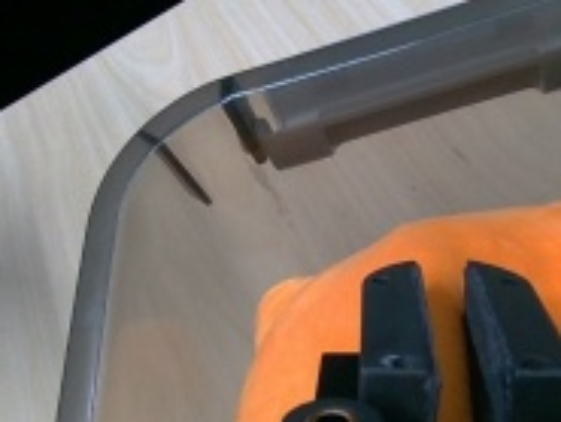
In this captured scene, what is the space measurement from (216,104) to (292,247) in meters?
0.139

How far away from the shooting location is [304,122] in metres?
0.173

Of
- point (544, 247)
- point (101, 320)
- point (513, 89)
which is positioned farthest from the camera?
point (513, 89)

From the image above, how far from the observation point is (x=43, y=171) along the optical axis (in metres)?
0.399

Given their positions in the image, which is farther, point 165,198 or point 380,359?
point 165,198

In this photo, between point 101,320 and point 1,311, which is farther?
point 1,311

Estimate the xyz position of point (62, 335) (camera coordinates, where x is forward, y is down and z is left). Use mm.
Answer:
(322, 59, 101)

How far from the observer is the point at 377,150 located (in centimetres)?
31.4

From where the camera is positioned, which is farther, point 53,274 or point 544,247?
point 53,274

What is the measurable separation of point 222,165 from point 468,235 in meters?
0.072

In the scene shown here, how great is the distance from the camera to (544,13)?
6.03 inches

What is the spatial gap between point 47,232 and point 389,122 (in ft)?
0.816

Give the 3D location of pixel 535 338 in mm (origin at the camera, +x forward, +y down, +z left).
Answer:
(75, 15, -30)

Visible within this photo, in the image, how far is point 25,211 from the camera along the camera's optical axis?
38.5 cm

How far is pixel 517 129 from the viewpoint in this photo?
0.951ft

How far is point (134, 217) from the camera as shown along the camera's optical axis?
0.524 feet

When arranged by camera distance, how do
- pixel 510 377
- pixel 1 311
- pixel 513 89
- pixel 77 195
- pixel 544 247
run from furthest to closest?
1. pixel 77 195
2. pixel 1 311
3. pixel 513 89
4. pixel 544 247
5. pixel 510 377

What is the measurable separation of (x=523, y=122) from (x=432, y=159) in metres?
0.044

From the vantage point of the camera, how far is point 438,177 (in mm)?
291

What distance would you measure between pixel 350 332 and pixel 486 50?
0.090 m

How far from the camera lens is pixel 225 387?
0.888 feet

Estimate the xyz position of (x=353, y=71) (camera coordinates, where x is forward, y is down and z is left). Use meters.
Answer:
(0.164, -0.034, -0.018)

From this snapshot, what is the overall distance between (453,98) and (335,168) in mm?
149
